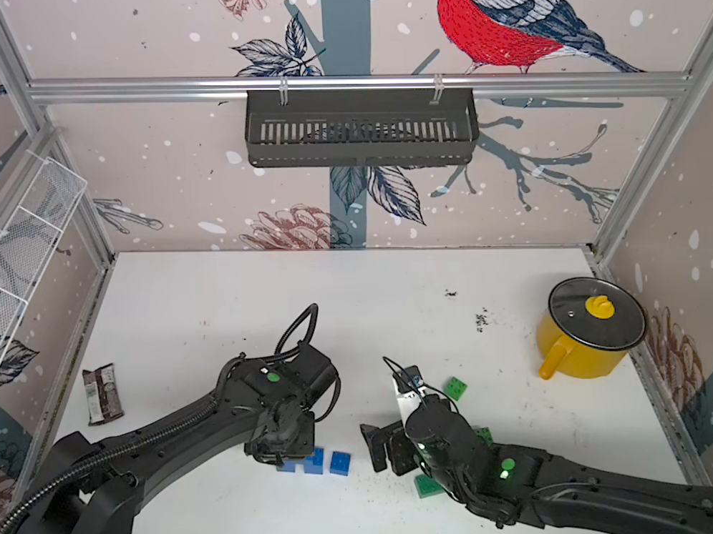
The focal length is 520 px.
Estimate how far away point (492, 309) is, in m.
1.123
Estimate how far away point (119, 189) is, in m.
1.139
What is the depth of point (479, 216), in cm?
121.1
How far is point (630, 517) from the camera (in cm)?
49.6
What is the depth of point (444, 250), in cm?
126.0
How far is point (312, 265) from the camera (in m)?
1.258
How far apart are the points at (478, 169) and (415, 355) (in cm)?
42.7
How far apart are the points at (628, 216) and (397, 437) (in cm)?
82.1
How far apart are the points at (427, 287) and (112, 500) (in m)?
0.861
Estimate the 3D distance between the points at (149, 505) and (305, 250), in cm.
84.9
